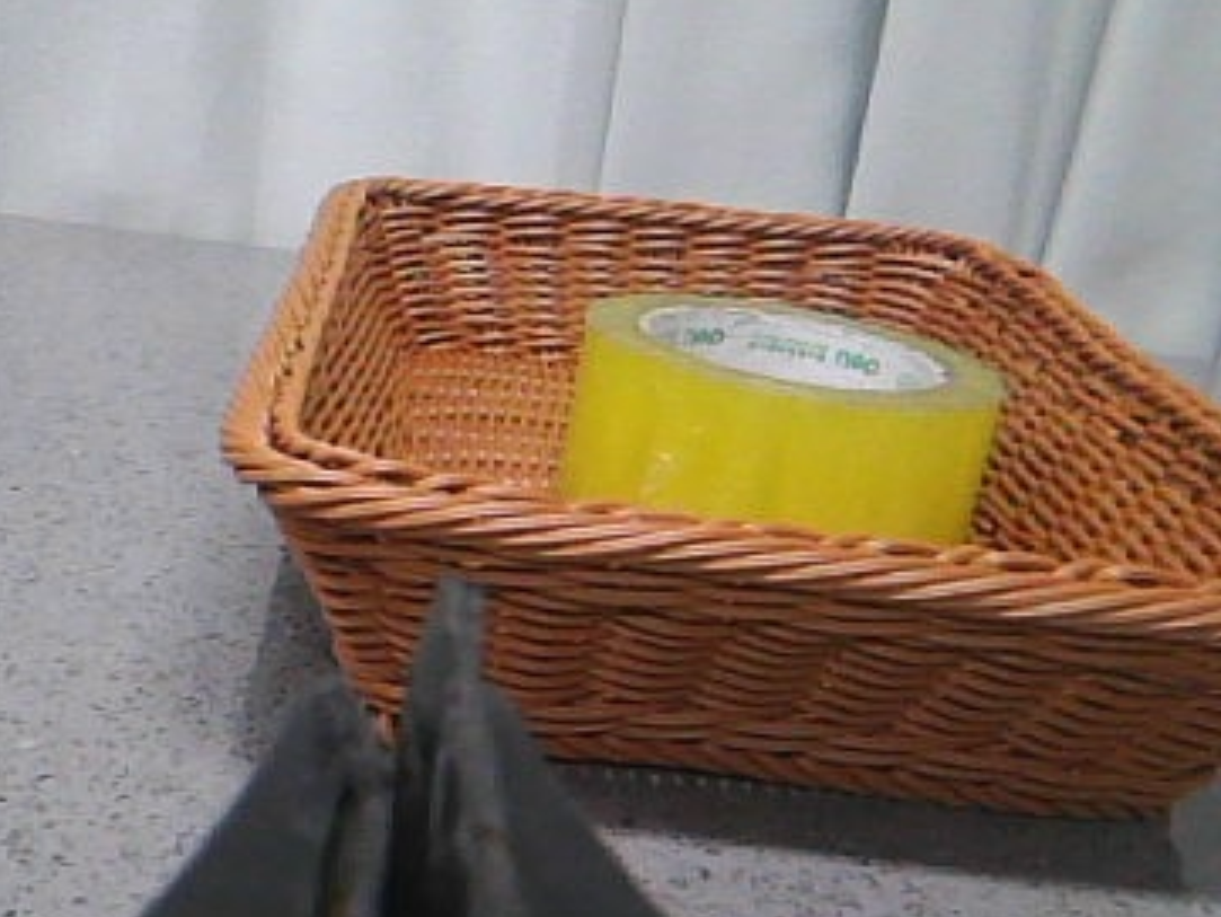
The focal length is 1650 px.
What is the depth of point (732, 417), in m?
0.402
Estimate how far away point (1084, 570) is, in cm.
30.0
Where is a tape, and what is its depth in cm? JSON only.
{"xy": [779, 414], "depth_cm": 39.9}
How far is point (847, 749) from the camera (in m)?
0.334
